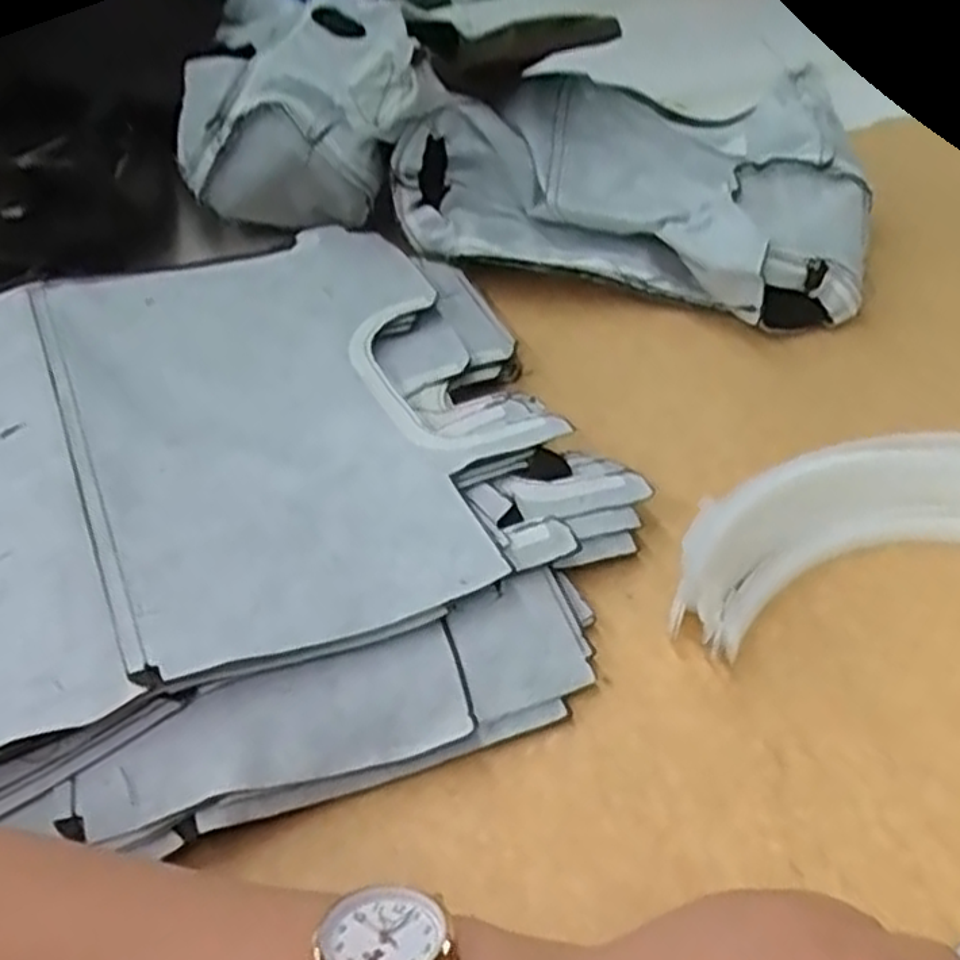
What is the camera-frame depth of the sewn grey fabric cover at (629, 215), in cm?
55.4
